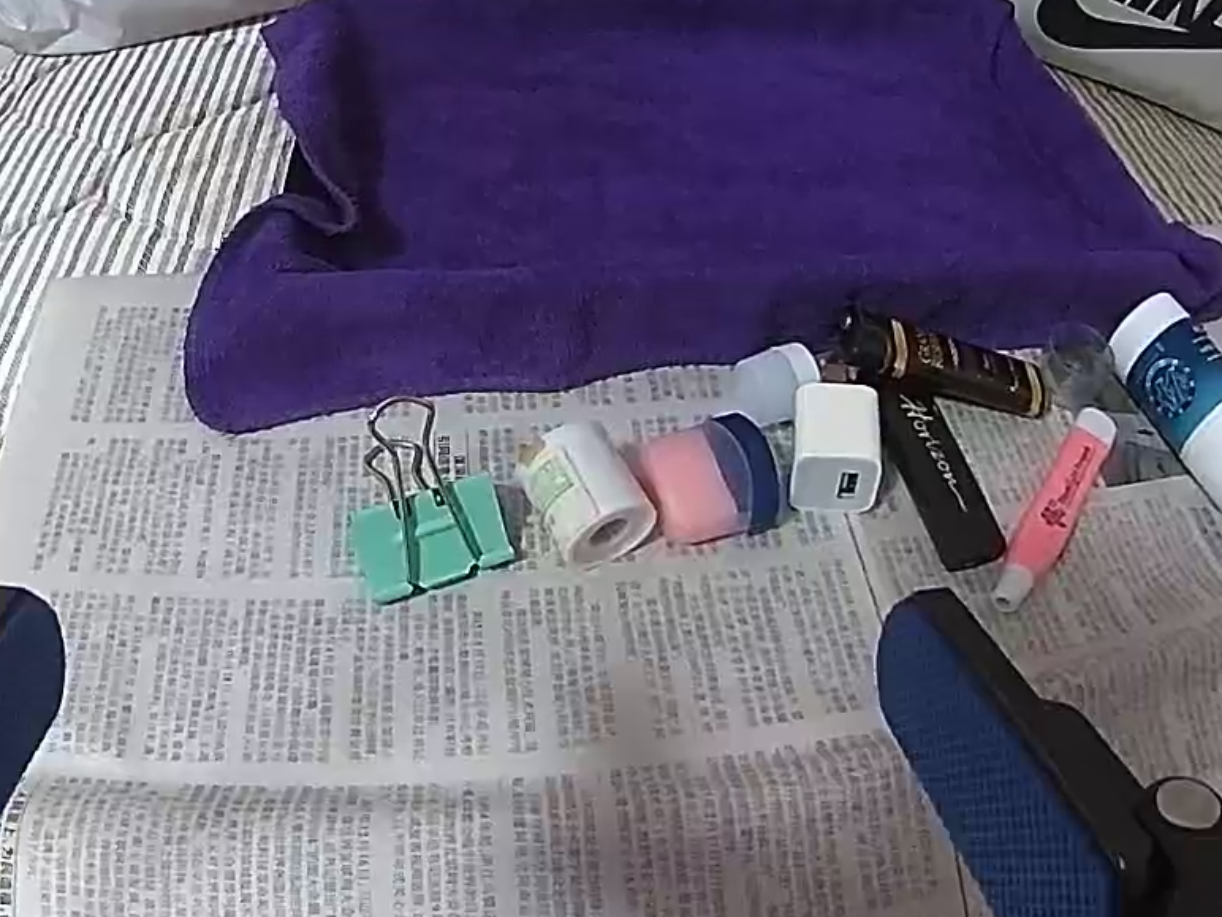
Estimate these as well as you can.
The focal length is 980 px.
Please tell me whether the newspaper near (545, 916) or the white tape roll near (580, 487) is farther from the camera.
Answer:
The white tape roll.
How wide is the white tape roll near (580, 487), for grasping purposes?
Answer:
Approximately 1 inch.
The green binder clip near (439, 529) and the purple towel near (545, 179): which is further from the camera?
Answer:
The purple towel.
